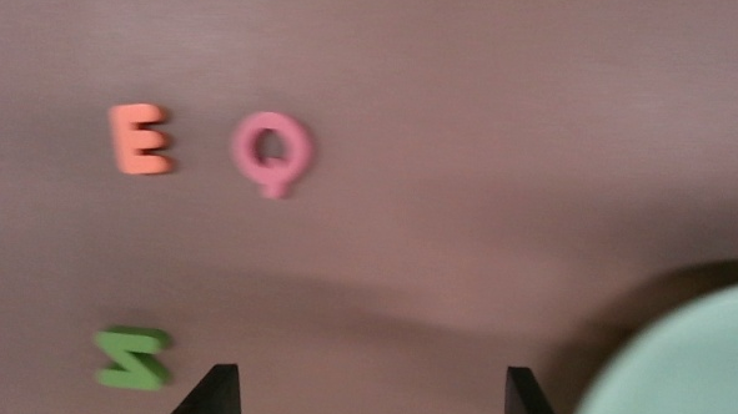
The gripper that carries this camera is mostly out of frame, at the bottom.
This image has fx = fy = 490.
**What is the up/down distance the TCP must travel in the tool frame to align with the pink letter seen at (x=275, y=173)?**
up by 75 mm

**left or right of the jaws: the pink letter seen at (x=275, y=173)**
left

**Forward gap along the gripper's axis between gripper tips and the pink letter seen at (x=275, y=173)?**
62 mm

